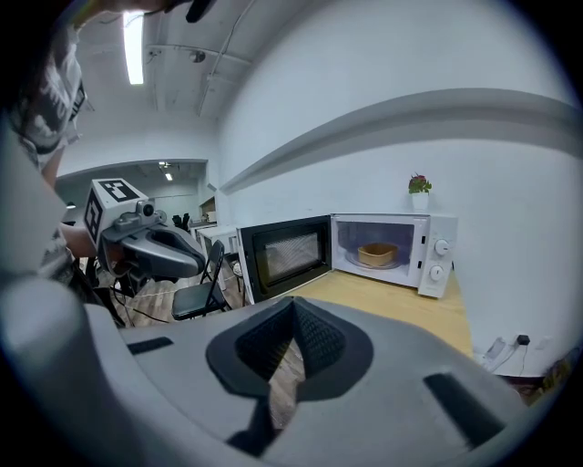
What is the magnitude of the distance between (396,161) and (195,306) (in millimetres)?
1513

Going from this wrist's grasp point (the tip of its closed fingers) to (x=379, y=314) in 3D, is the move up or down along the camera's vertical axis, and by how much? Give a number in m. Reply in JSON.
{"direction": "down", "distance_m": 0.187}

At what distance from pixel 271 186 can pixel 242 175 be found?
646mm

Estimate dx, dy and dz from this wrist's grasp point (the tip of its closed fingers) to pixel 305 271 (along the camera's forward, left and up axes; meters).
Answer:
(0.395, -0.054, -0.103)

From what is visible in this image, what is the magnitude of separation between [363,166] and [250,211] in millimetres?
1565

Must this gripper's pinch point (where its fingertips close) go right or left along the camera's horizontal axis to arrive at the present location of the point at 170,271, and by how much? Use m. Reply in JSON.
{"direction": "left", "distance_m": 0.130}

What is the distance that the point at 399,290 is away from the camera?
1.259 feet

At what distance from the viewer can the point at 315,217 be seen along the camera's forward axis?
48.7cm

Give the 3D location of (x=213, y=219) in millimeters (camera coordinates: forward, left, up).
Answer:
(2970, 1866, 242)

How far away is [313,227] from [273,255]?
17.7 cm

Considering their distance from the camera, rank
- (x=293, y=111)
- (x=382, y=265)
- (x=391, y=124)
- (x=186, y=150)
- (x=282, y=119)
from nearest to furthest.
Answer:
(x=382, y=265), (x=391, y=124), (x=293, y=111), (x=282, y=119), (x=186, y=150)

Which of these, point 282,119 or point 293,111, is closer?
point 293,111

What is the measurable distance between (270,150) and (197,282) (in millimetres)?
2021

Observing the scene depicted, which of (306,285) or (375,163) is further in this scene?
(375,163)

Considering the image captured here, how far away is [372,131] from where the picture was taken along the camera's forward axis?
617 mm

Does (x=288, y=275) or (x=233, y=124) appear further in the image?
(x=233, y=124)

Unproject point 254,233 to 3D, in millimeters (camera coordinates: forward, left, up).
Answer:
(367, 105, -12)

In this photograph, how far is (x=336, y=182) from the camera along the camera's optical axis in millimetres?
860

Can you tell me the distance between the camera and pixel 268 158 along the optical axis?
123.9 cm

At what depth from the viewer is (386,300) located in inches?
14.09

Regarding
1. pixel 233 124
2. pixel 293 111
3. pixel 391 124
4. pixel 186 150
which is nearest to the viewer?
pixel 391 124

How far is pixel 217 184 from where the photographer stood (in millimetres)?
2652

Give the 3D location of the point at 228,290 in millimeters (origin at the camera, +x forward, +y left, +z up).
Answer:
(1603, 840, -788)

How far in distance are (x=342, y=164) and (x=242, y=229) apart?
762 mm

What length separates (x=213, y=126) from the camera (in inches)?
95.41

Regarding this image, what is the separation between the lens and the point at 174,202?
151.33 inches

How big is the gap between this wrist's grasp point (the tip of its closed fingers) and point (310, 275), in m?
0.426
